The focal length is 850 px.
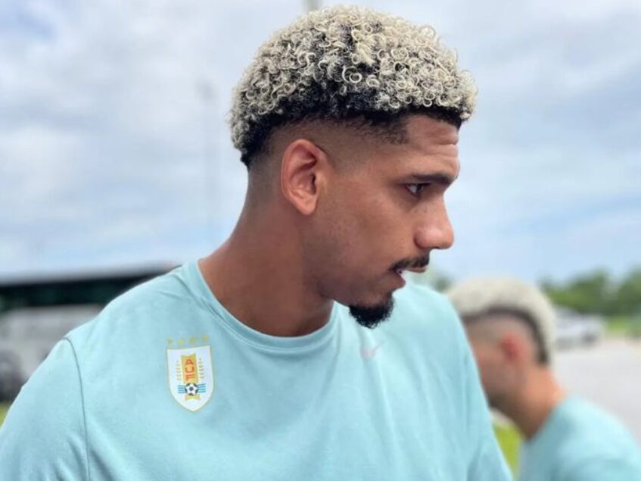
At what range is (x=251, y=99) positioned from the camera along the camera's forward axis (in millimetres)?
1775

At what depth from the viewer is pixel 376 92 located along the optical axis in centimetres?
166

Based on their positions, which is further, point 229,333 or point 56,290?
point 56,290

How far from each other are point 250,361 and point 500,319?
6.57 ft

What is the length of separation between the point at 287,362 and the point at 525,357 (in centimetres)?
195

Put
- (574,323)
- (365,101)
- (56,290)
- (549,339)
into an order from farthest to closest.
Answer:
(574,323) > (56,290) > (549,339) > (365,101)

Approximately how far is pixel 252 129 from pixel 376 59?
0.31 m

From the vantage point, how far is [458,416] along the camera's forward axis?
79.1 inches

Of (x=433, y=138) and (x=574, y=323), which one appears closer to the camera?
(x=433, y=138)

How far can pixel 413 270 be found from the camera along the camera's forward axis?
1.74 meters

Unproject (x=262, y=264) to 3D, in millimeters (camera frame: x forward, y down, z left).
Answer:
(1778, 51, 120)

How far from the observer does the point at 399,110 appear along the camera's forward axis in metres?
1.66

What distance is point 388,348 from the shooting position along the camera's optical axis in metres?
2.01

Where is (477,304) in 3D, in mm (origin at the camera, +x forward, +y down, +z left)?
(3579, 271, -662)

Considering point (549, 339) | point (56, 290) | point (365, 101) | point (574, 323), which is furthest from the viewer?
point (574, 323)

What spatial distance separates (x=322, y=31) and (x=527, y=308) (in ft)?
7.13

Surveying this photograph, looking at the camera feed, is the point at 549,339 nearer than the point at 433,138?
No

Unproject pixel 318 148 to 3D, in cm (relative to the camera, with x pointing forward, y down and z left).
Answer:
(172, -19, 0)

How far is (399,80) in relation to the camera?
1.65 m

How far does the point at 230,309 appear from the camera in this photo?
5.88ft

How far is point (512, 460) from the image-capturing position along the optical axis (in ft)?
27.0

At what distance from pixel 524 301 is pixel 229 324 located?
209 centimetres

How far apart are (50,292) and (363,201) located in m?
13.8
